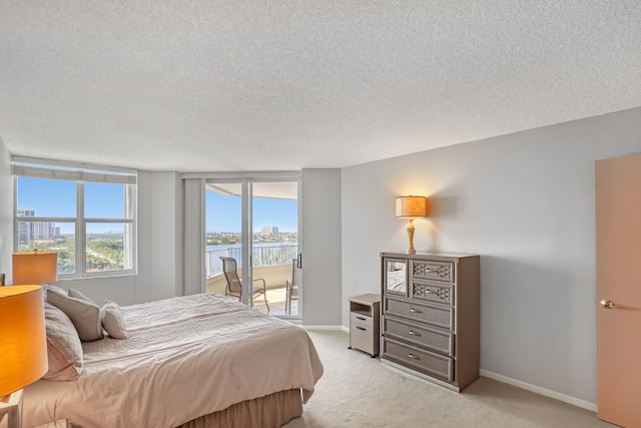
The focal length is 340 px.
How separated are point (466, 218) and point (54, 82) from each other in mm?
3799

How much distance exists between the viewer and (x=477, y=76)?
2123 millimetres

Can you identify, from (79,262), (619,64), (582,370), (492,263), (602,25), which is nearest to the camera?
(602,25)

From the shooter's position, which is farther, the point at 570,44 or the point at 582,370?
the point at 582,370

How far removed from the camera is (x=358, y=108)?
106 inches

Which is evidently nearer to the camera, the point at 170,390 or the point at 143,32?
the point at 143,32

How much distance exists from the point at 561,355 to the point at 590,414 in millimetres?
463

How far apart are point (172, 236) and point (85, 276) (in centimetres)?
132

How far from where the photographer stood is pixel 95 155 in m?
4.46

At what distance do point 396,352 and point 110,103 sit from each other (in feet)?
11.9

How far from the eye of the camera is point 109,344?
2576 millimetres

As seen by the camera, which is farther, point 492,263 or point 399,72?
point 492,263

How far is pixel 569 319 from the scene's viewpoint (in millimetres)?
3027

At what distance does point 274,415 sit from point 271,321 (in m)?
0.74

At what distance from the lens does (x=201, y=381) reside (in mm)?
2301

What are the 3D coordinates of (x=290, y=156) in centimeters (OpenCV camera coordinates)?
(-39, -75, 450)

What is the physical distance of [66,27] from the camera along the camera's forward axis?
1.59 m

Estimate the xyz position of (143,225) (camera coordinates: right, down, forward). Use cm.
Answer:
(-289, 18, 558)

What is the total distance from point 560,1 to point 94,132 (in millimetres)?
3806

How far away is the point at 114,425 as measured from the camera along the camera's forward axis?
199 cm

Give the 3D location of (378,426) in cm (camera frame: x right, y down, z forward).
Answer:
(45, 167, 268)

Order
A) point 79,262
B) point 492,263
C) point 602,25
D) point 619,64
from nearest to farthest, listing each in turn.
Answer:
point 602,25
point 619,64
point 492,263
point 79,262

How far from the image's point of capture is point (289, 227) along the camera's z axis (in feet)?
18.5
